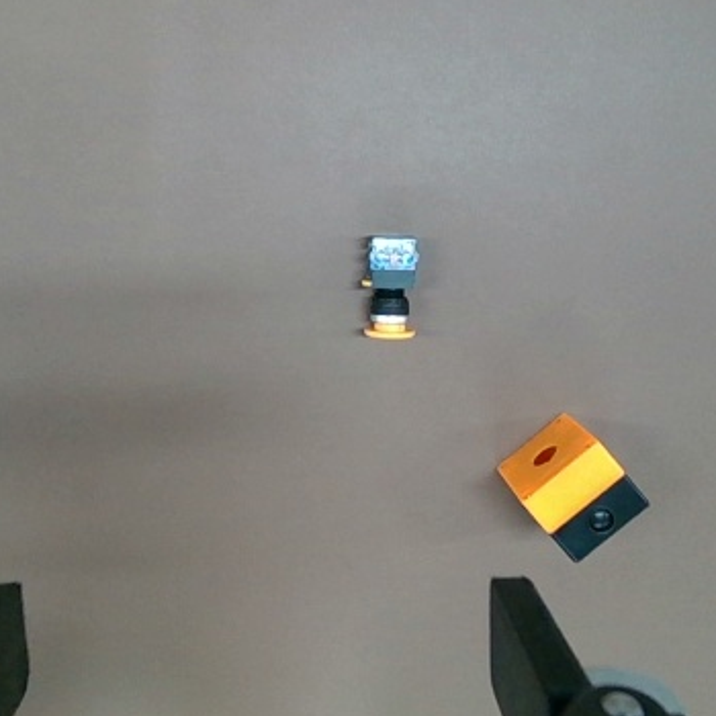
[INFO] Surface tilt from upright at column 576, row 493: 86 deg
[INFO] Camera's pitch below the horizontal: 76 deg
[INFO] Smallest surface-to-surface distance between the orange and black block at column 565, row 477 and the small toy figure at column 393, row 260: 0.128 m
